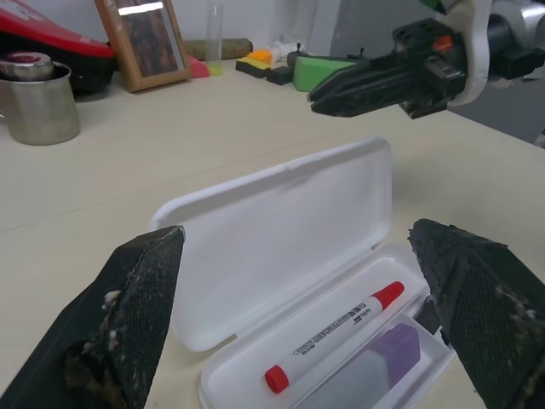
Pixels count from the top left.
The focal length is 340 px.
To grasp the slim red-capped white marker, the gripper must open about 0.6 inches.
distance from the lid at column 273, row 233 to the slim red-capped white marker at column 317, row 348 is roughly 3.2 inches
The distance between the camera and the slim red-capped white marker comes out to 8.8 inches.
